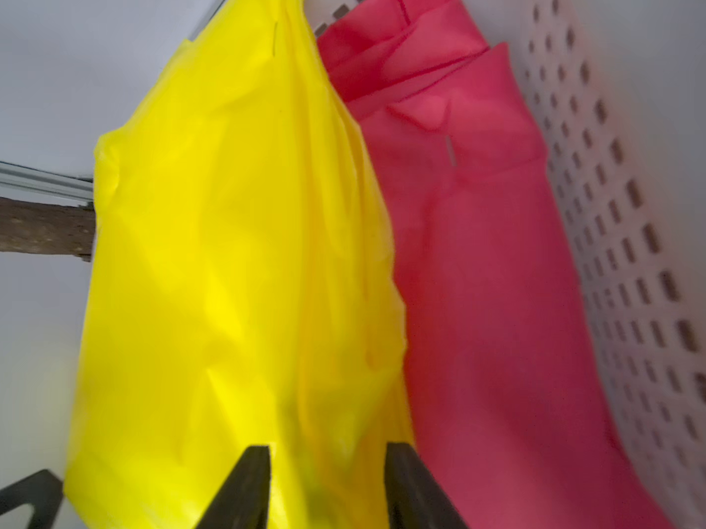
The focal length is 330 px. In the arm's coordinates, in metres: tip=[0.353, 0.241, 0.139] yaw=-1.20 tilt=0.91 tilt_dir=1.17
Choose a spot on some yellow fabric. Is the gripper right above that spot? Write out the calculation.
Yellow fabric: at (249, 296)
Where the gripper would land: (324, 468)
Error right in the image: about -0.023 m
Error up in the image: about 0.045 m
Image right, in the arm's axes = (cos(yaw), sin(yaw)) = (cos(-1.20), sin(-1.20)) = (0.362, -0.932)
Image up, in the arm's axes = (-sin(yaw), cos(yaw)) = (0.932, 0.362)
Move = error right * image right + error up * image up = -0.023 * (0.362, -0.932) + 0.045 * (0.932, 0.362) = (0.034, 0.038) m
Target = tip + move = (0.353, 0.241) + (0.034, 0.038) = (0.387, 0.279) m
Length of the move = sqrt(0.034^2 + 0.038^2) = 0.051 m
Lined up (within 0.02 m)? 0.051 >= 0.02, so no
